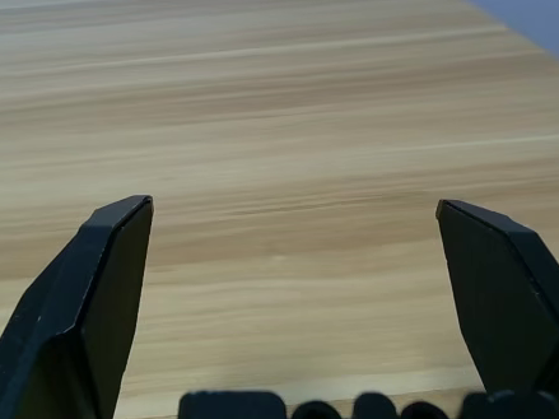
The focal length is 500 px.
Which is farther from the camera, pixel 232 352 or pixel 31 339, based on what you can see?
pixel 232 352

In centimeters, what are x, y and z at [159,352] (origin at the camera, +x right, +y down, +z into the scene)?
(-4.9, 5.8, 20.3)

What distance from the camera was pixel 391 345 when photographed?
20.3cm

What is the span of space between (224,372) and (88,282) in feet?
0.395

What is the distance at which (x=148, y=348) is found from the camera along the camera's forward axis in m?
0.204

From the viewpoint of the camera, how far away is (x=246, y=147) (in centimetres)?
31.5

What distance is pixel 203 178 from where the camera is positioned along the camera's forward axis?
289 millimetres

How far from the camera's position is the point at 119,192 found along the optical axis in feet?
0.928

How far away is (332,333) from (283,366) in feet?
0.083

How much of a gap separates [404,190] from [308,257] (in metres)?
0.076

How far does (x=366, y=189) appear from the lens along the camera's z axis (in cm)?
28.3

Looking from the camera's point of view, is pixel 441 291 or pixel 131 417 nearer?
pixel 131 417

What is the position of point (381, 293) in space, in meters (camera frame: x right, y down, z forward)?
(0.044, 0.037, 0.224)

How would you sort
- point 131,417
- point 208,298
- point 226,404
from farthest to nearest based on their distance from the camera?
1. point 208,298
2. point 131,417
3. point 226,404

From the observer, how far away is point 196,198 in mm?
277

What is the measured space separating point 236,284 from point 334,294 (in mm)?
44

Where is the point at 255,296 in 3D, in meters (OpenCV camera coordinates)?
(-0.011, 0.038, 0.224)

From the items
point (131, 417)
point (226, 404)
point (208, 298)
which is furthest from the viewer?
point (208, 298)

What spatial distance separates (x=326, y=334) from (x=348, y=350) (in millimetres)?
11

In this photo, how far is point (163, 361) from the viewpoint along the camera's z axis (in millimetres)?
200

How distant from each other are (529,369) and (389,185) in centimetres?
20.0

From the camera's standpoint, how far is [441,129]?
33.0cm
